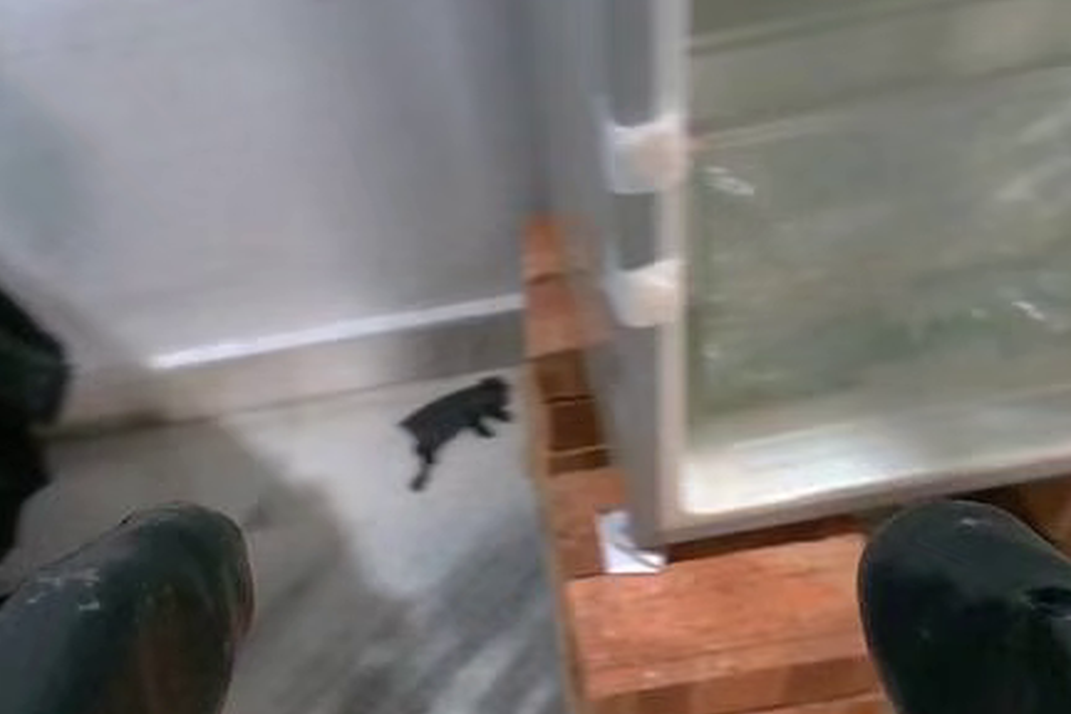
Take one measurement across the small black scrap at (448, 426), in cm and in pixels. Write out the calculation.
True size ≈ 12.6 cm
Edges: (415, 452), (506, 383)
Size in the image = √((506 - 415)² + (452 - 383)²) = 114 px
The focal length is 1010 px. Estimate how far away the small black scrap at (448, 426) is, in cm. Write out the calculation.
Depth = focal length × true size / size in the image = 1010 × 12.6 / 114 = 111.6 cm
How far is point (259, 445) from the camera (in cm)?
107.8
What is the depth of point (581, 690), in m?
0.711
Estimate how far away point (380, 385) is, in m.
1.101
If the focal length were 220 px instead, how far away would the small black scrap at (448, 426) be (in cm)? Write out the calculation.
Depth = focal length × true size / size in the image = 220 × 12.6 / 114 = 24.3 cm
